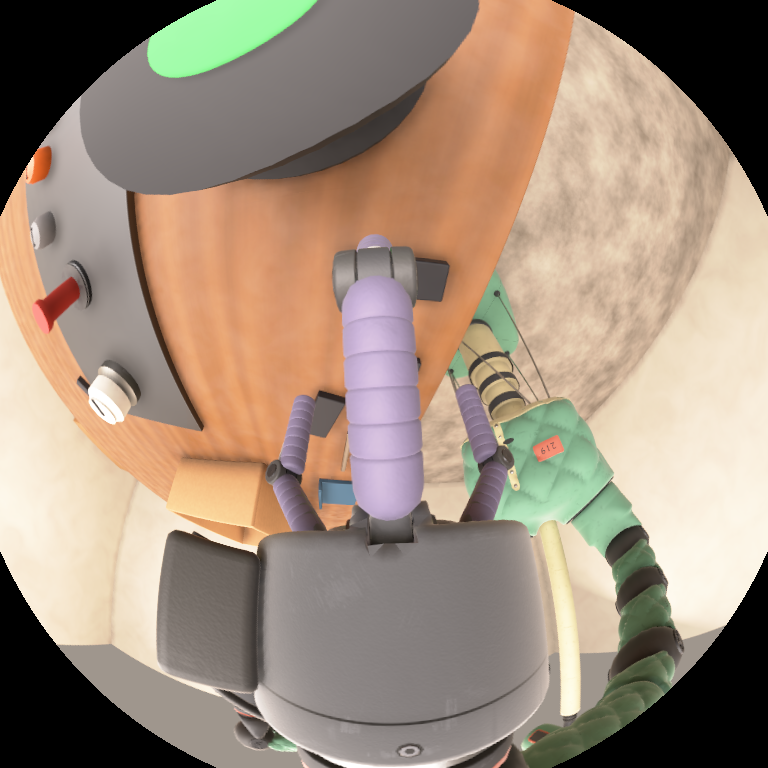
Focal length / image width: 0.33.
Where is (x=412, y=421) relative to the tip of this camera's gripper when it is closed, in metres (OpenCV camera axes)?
(0.006, 0.020, -0.089)

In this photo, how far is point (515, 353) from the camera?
138.2cm

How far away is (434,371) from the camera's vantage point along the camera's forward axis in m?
0.28

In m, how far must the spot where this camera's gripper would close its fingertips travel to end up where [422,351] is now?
0.13

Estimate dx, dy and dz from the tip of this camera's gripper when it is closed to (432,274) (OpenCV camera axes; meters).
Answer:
(0.039, -0.074, 0.053)

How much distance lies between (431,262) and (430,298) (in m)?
0.03

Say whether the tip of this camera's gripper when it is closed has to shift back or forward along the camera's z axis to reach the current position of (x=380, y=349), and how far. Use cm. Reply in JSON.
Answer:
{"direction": "back", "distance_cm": 9.1}

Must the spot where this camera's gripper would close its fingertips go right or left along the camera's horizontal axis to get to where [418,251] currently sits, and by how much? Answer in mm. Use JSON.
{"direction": "right", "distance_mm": 28}

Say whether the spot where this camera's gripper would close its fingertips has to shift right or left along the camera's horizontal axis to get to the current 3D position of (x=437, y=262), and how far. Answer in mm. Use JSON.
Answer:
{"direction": "right", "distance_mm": 43}

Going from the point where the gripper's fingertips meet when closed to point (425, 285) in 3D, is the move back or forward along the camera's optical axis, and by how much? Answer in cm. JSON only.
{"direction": "forward", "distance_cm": 6.0}

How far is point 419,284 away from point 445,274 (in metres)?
0.02

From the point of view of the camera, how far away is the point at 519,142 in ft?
0.35

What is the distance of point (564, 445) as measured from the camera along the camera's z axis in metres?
0.44

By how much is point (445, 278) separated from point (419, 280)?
0.02 metres

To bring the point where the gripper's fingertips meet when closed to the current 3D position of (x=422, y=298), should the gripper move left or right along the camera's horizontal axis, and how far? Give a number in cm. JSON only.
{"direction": "right", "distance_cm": 3.3}

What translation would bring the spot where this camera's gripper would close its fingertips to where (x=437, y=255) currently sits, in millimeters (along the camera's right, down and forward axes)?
(44, -91, 52)

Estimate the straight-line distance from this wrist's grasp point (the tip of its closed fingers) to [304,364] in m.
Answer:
0.15

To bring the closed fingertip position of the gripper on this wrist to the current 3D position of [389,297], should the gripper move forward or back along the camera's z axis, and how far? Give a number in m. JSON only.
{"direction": "back", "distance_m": 0.090}

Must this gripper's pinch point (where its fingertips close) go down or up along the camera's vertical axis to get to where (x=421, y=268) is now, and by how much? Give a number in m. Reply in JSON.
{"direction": "up", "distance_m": 0.077}

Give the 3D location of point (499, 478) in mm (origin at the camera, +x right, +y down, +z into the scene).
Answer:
(54, 44, 104)
